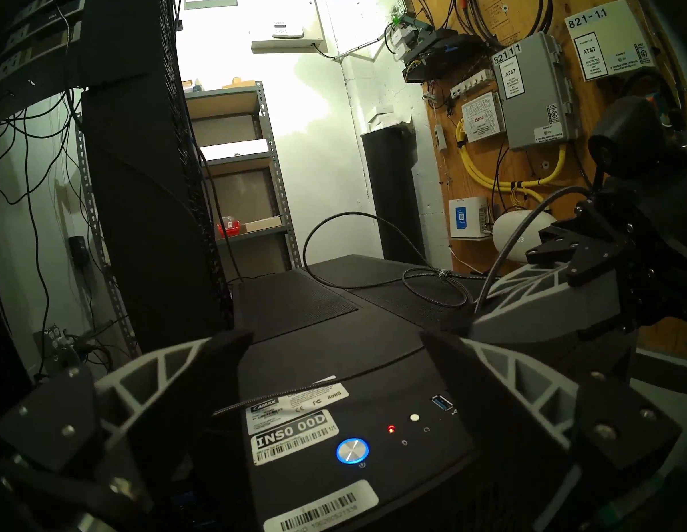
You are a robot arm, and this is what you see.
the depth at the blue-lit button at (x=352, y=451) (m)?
0.141 metres
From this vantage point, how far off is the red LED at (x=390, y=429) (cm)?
15.2 centimetres
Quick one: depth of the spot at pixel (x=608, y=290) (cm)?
11.2 centimetres
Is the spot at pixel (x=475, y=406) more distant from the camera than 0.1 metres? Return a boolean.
false
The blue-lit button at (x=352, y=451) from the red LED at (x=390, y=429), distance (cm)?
2.5 centimetres
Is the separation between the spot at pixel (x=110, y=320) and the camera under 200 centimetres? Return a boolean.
true
